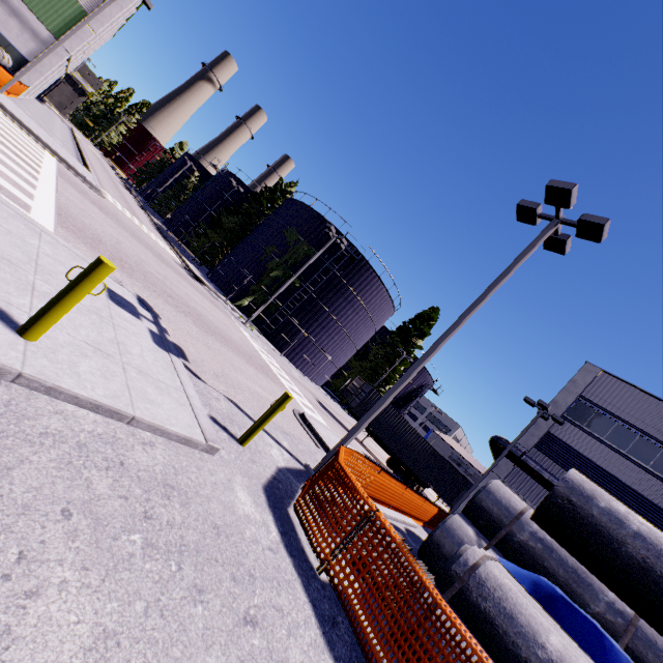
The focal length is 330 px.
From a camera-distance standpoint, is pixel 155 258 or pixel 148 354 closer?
pixel 148 354

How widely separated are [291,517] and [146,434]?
2901mm

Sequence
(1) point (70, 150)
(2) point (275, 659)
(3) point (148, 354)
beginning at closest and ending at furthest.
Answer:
(2) point (275, 659), (3) point (148, 354), (1) point (70, 150)

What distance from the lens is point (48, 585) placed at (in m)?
2.13

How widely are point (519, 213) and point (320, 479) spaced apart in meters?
9.75

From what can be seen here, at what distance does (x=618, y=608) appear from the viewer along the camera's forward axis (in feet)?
28.3

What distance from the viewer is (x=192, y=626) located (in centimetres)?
269

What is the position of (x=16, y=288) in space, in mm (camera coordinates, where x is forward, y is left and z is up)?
(4250, 4044, 551)

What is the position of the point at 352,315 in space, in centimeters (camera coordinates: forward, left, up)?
(3347, -214, 162)

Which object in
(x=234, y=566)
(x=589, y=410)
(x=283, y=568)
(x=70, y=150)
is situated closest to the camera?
(x=234, y=566)

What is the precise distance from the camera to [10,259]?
186 inches

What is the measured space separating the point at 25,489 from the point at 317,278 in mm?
29243

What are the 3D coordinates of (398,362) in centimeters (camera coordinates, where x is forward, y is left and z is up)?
(4038, -814, -372)

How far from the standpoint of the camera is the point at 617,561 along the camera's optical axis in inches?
170

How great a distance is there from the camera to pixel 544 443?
21.6 meters

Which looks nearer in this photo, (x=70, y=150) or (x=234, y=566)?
(x=234, y=566)

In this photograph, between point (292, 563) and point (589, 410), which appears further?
point (589, 410)

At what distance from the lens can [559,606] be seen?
269 inches

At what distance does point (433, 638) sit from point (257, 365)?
13.4 m

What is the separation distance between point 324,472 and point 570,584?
27.8 ft

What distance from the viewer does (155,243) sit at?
74.1 ft

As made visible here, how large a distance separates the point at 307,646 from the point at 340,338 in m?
30.5

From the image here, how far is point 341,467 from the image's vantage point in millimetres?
5785
